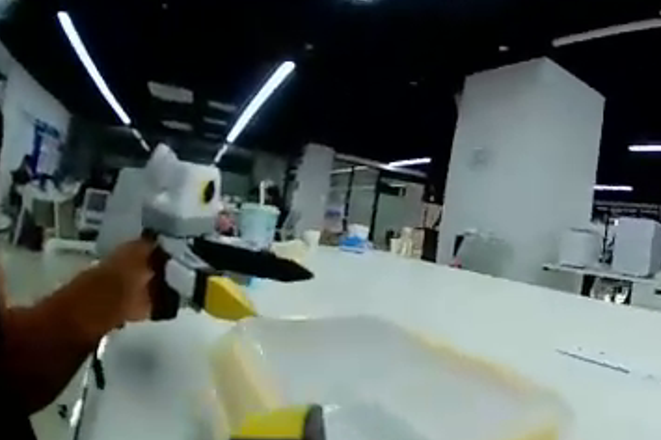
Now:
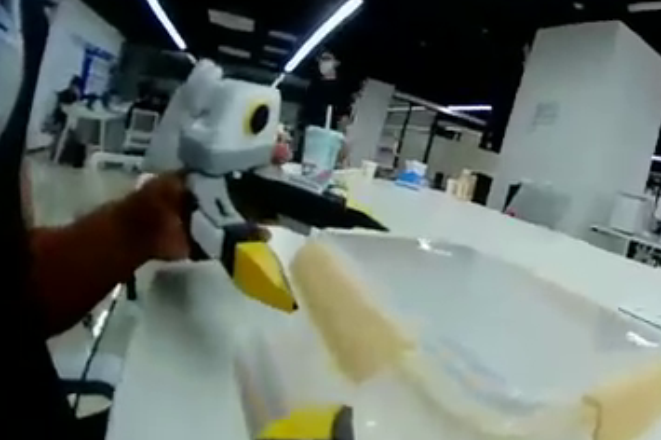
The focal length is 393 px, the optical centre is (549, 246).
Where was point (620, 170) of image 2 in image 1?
[563, 205]
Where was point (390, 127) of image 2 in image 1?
[335, 190]
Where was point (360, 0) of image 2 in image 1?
[292, 65]
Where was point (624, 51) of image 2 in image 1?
[553, 87]
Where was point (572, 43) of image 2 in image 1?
[501, 86]
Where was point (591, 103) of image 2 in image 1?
[526, 143]
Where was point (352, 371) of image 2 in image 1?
out of view
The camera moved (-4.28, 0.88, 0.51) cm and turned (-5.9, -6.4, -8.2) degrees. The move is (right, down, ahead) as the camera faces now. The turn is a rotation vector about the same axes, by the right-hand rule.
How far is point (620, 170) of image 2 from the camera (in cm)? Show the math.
Same point in image 1: (563, 205)
Lens distortion: small
Without the rotation = (563, 205) rotated by (5.9, 6.4, 8.2) degrees = (617, 169)
Disparity in x = 617 - 620 = -3 px, too small to triangulate
Estimated depth ≈ 353.6 cm
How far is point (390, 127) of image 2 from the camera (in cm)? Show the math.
Same point in image 1: (335, 190)
Lens distortion: too large to triangulate
Estimated depth ≈ 553.9 cm
